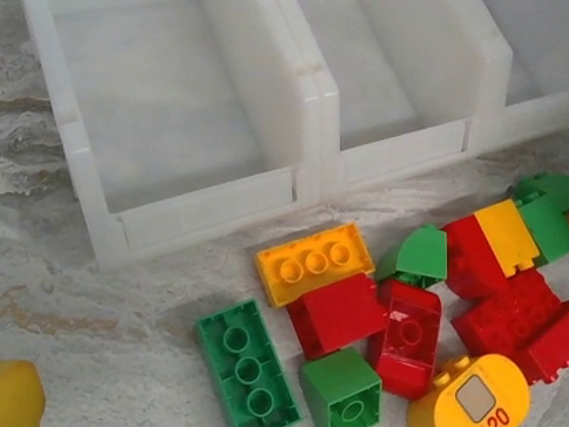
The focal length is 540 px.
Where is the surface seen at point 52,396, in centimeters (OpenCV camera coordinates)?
(-11.0, 8.6, 26.1)

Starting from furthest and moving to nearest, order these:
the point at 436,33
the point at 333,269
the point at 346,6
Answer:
the point at 346,6 > the point at 436,33 > the point at 333,269

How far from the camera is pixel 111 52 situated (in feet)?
1.08

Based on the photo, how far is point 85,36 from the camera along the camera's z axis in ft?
1.08

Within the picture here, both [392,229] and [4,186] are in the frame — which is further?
[392,229]

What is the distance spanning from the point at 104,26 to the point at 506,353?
31.2cm

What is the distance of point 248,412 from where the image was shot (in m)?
0.27

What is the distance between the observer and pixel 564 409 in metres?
0.33

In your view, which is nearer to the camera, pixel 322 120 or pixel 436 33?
pixel 322 120

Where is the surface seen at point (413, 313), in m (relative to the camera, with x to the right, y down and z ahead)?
(0.073, 0.056, 0.304)

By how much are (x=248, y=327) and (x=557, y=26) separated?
314 millimetres

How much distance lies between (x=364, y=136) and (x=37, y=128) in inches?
7.85

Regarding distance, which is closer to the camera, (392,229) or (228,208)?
(228,208)

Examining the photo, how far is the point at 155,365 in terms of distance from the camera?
10.89 inches

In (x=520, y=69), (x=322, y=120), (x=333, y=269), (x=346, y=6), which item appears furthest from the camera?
(x=520, y=69)

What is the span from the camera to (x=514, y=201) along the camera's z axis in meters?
0.34

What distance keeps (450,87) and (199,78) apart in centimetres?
16.0

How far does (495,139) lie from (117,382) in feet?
0.87

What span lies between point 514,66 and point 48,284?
370 mm

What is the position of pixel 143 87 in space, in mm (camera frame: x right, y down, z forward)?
(-86, -77, 327)

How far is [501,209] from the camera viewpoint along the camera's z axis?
12.92 inches

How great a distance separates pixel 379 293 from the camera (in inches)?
12.34

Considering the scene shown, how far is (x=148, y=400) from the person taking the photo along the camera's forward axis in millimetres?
271
